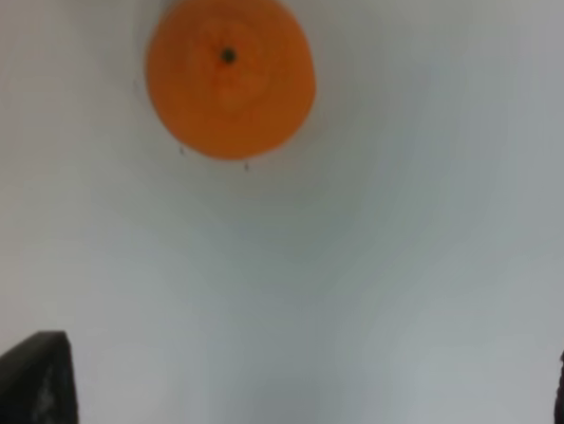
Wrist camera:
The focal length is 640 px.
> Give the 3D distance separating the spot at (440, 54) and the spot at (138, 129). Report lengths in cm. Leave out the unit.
16.4
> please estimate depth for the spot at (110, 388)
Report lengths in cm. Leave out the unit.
35.7
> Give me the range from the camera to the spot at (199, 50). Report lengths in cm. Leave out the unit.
30.6
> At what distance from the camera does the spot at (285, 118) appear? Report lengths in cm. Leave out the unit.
31.9
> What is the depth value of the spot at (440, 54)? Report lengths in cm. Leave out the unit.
33.9
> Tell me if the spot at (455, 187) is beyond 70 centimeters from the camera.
No.
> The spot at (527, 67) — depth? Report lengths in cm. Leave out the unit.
33.8
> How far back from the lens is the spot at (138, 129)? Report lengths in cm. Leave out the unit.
34.3
